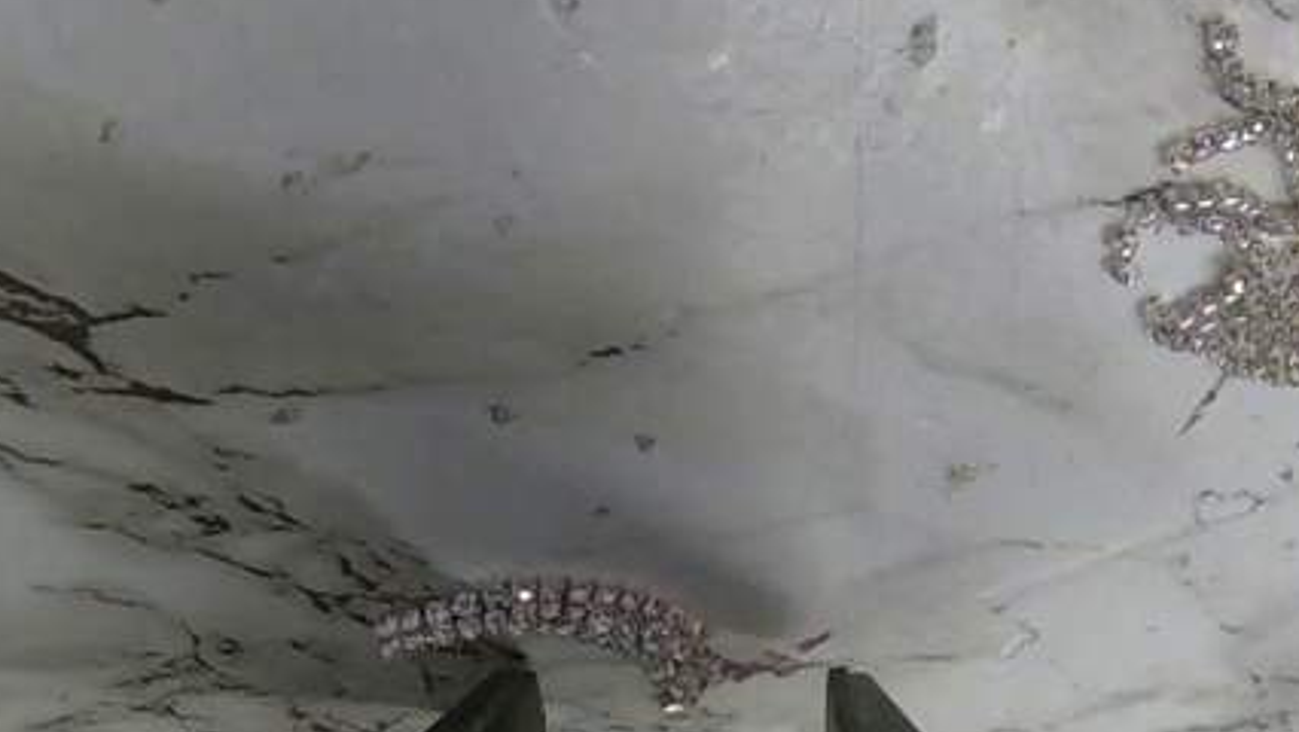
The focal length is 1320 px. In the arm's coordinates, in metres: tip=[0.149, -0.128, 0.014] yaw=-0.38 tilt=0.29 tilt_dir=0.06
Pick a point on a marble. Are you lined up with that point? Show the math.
Marble: at (205, 208)
Spot straight below the gripper: (668, 656)
Offset right in the picture ≈ -0.035 m
Offset up in the picture ≈ 0.064 m
Picture right, in the arm's axes = (cos(yaw), sin(yaw)) = (cos(-0.38), sin(-0.38)) = (0.929, -0.371)
Picture up, in the arm's axes = (-sin(yaw), cos(yaw)) = (0.371, 0.929)
Move = offset right × picture right + offset up × picture up = -0.035 × (0.929, -0.371) + 0.064 × (0.371, 0.929) = (-0.009, 0.072) m
New position = tip + move = (0.149, -0.128) + (-0.009, 0.072) = (0.140, -0.056) m
Distance to move = √((-0.009)² + 0.072²) = 0.073 m
Lined up (within 0.02 m)? 0.073 ≥ 0.02, so no
